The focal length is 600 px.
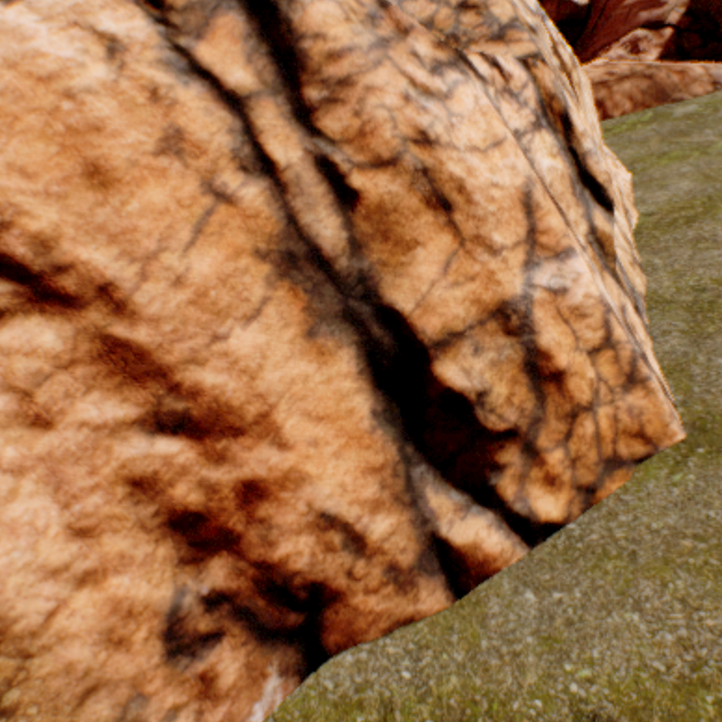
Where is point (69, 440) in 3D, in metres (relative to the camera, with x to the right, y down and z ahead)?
(-2.38, 0.65, 5.37)

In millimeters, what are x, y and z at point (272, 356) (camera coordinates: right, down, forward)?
(-804, -57, 5832)

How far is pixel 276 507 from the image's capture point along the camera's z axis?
5806 millimetres

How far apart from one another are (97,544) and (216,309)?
7.22 ft

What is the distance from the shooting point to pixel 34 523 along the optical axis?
520cm

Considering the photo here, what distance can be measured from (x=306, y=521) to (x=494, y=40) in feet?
22.3

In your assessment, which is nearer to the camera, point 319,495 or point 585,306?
point 319,495

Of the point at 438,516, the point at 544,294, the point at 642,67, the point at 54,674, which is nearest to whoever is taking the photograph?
the point at 54,674

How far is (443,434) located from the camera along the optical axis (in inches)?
245

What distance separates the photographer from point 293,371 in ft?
19.3

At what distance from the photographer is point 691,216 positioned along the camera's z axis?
1082cm

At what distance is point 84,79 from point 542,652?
6.71 m

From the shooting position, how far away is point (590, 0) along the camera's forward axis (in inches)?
944

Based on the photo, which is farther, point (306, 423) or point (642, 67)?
point (642, 67)

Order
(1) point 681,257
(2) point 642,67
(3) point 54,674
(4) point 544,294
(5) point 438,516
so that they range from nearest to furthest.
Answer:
1. (3) point 54,674
2. (5) point 438,516
3. (4) point 544,294
4. (1) point 681,257
5. (2) point 642,67

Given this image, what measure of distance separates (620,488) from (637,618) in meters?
1.59

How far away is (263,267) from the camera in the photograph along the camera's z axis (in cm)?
583

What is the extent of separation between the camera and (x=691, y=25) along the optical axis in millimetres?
19212

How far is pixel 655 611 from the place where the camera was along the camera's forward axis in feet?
17.8

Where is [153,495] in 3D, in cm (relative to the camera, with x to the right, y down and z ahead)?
(-178, 117, 557)

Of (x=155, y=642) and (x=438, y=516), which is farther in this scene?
(x=438, y=516)

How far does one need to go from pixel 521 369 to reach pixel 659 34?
19.8m

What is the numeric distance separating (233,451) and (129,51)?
3880 millimetres
